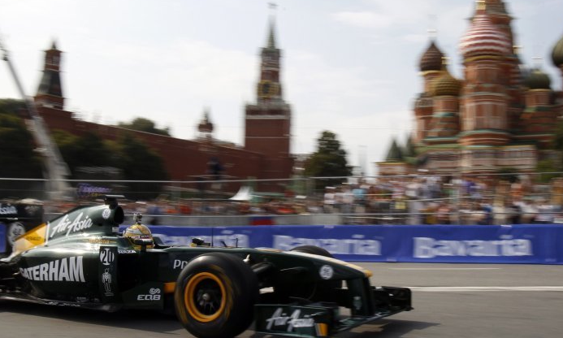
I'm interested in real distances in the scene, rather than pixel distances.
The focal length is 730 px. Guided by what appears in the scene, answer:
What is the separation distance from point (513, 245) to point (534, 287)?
4334 millimetres

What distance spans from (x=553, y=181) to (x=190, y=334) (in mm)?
11291

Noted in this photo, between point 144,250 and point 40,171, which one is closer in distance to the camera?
point 144,250

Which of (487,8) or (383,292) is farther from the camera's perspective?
(487,8)

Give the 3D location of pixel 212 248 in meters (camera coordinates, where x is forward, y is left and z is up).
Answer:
(7.42, 0.70, -0.80)

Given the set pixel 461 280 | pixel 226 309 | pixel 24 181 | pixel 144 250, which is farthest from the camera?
pixel 24 181

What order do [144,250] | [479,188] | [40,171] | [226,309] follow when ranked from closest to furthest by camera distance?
[226,309]
[144,250]
[479,188]
[40,171]

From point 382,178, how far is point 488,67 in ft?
184

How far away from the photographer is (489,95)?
226 ft

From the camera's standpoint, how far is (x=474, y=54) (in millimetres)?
69080

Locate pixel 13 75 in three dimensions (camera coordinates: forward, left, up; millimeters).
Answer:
(39958, 14682, 5139)

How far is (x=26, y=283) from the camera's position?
8.47 meters

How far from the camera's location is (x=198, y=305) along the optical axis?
665 cm

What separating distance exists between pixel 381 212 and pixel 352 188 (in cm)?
91

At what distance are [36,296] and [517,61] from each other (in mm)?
76337

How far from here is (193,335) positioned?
674cm

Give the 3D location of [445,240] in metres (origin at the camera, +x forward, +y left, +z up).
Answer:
(15.53, -3.49, -1.51)

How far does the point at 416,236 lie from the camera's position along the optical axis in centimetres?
1585

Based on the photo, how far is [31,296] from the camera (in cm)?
836

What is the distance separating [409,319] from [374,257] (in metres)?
8.33

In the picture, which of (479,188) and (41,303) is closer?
(41,303)

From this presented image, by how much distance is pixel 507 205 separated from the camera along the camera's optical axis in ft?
52.0

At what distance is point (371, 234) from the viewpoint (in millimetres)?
16258
